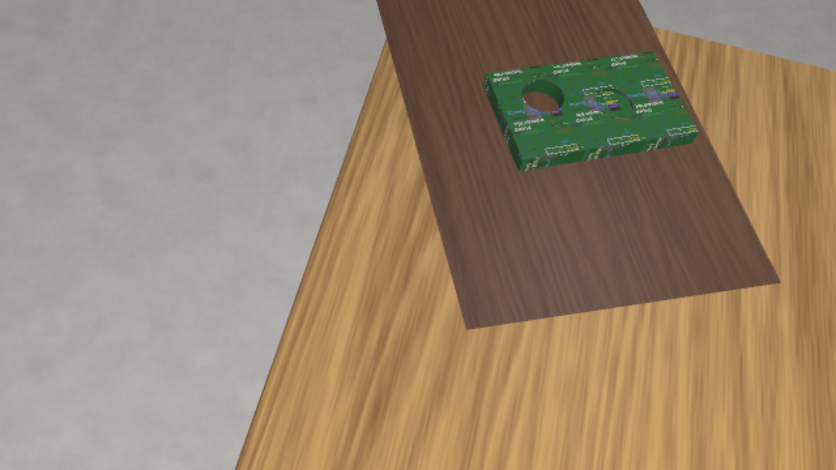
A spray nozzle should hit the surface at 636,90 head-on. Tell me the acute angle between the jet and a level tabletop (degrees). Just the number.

90

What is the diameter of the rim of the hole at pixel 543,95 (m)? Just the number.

0.047

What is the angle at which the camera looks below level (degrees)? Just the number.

56

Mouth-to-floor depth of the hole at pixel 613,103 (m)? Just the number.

0.005

